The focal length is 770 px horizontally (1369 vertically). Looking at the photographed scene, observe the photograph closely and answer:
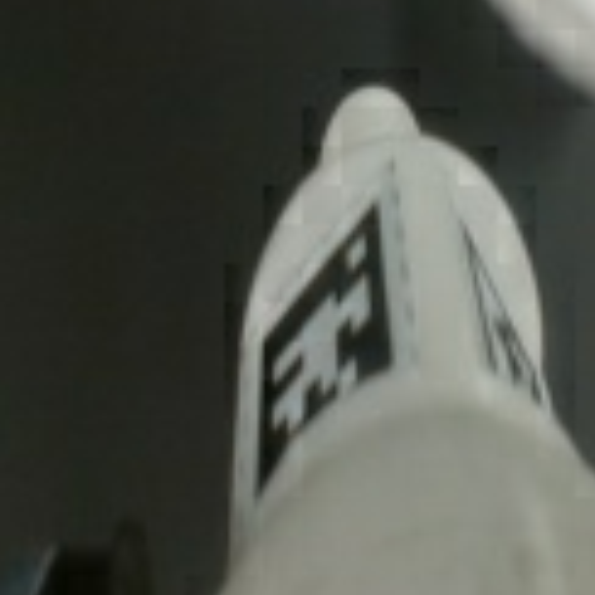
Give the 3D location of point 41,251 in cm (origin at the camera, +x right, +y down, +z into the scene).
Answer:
(-8.6, -0.9, 27.5)

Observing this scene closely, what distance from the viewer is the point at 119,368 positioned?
0.886 feet

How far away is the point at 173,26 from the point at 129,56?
1.6cm

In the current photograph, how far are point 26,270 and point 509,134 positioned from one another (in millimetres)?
168

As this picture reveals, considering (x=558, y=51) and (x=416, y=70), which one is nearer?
(x=558, y=51)

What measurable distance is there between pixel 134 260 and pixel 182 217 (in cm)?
1.8

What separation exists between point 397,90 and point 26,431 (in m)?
0.141

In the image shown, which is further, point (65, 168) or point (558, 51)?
point (65, 168)

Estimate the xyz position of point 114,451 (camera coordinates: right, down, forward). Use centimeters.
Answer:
(-6.0, 2.8, 26.8)

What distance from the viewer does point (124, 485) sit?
26.7 cm

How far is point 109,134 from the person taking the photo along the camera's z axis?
0.276m

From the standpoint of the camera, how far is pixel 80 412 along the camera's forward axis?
270 mm

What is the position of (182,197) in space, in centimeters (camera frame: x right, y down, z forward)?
(-3.9, -2.0, 27.3)

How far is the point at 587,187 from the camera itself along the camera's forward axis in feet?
0.862

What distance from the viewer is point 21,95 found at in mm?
279

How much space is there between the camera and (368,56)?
272 mm

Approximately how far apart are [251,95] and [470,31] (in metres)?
0.080

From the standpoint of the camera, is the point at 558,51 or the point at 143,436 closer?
the point at 558,51

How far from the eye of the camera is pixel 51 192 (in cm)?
27.6

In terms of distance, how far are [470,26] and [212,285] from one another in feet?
0.345

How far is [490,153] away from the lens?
10.48 inches
